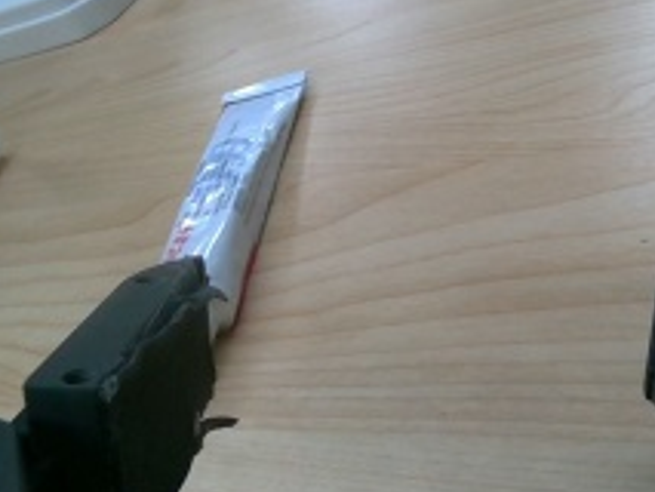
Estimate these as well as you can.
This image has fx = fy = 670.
**Question:** Could you estimate how far the toothpaste-style tube near <241, 198> is from the camera? No need to be exact.
**Answer:** Around 7 in.

**Question:** Which is at less depth: the spot at pixel <385, 395> or the spot at pixel <103, 75>?
**Answer:** The spot at pixel <385, 395>.

**Question:** Need the farther of the spot at pixel <284, 302> and the spot at pixel <44, 441> from the camera.
**Answer:** The spot at pixel <284, 302>.

**Question:** Could you figure out which of the spot at pixel <545, 103> and the spot at pixel <84, 93> is farther away?
**Answer:** The spot at pixel <84, 93>.

